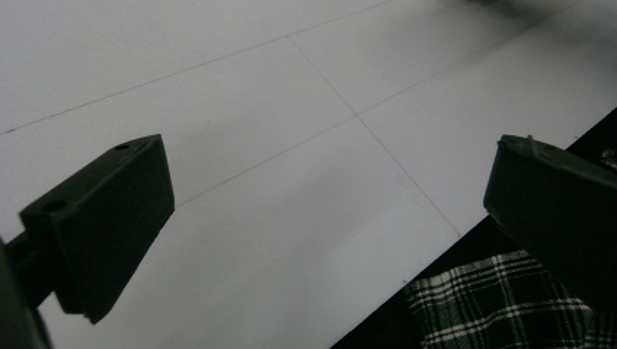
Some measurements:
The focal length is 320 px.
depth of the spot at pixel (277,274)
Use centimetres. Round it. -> 17 cm
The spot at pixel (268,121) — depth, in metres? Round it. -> 0.22 m
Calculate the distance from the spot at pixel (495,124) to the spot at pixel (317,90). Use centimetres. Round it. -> 14 cm
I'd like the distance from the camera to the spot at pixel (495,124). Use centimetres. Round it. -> 25 cm
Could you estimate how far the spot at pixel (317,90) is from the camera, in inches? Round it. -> 9 in
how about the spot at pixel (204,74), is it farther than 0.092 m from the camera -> Yes
